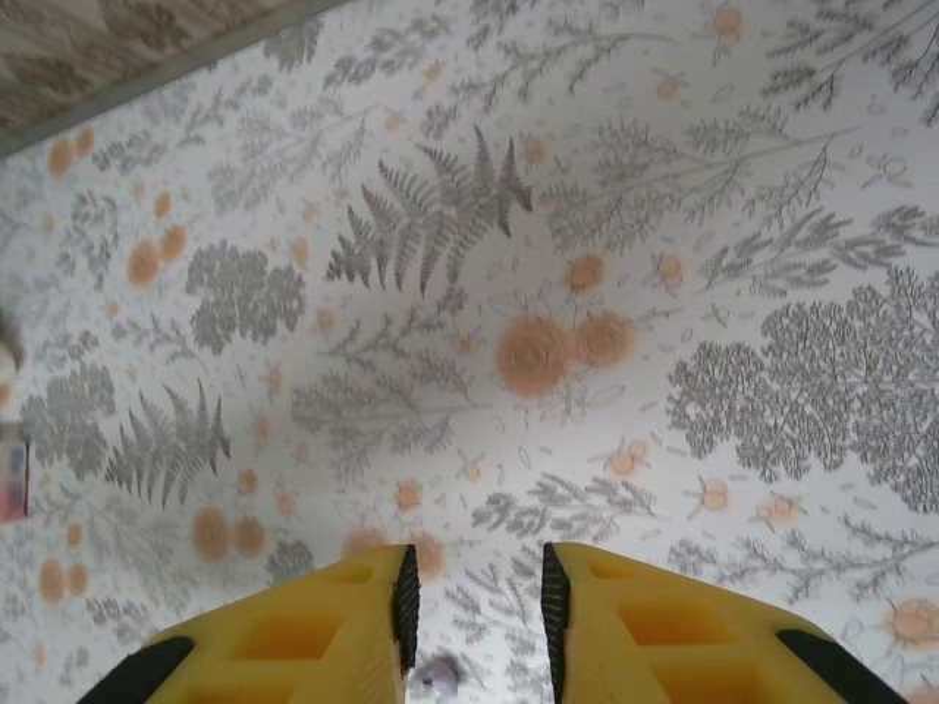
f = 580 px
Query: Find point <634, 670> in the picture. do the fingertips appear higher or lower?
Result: Higher
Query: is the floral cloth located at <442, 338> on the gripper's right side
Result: No
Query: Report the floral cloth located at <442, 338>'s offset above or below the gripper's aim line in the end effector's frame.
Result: 7.2 centimetres down
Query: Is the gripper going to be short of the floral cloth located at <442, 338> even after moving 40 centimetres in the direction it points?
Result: No
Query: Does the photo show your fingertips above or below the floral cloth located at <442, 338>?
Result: Below
